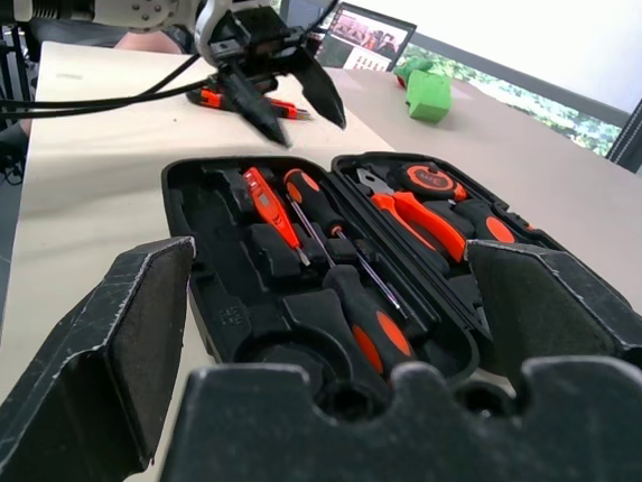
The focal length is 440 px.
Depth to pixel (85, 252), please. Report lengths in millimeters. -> about 280 mm
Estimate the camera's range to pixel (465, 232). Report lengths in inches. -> about 13.9 in
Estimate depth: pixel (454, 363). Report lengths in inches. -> about 9.8 in
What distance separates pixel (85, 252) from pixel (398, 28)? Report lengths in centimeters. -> about 96.5 cm
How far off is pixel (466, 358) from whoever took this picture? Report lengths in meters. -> about 0.245 m
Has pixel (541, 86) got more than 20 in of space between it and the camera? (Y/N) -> Y
